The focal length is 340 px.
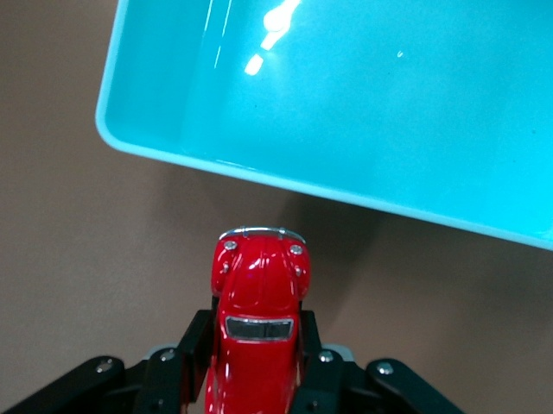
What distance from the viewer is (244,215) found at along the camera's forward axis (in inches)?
9.95

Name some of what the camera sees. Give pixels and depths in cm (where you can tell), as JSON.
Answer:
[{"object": "red beetle toy", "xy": [257, 322], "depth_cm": 13.1}, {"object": "blue box", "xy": [285, 177]}]

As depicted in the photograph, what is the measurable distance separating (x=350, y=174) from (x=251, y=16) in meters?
0.138

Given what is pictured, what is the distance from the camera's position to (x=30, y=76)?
240 millimetres

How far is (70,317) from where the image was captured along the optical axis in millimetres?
250

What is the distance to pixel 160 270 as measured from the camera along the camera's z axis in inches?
9.90

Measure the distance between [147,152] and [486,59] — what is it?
0.850 ft

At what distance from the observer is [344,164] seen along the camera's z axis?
9.98 inches

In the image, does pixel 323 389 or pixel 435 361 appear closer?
pixel 323 389

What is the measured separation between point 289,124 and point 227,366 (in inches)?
6.88

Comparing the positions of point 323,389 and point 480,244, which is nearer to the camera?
point 323,389

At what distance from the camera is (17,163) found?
0.242 meters

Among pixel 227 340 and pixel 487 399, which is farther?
pixel 487 399

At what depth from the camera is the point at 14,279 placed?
24.6 centimetres

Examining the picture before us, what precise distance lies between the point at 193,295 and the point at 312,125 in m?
0.157

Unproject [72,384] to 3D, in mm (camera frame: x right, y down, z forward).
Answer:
(-62, 53, 100)

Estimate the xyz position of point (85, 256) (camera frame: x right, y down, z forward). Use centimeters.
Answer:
(-14.5, 3.6, 24.8)

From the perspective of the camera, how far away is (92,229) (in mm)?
247
